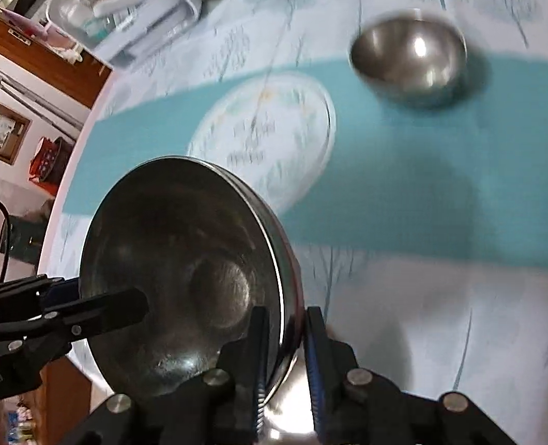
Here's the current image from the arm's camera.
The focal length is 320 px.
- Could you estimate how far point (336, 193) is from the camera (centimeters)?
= 28.8
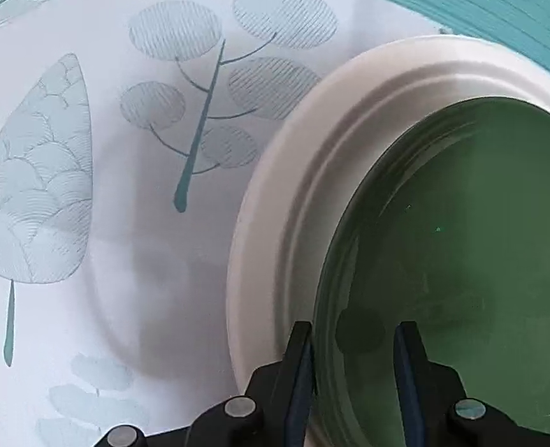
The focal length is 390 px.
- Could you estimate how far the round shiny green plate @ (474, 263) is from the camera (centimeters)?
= 13.6
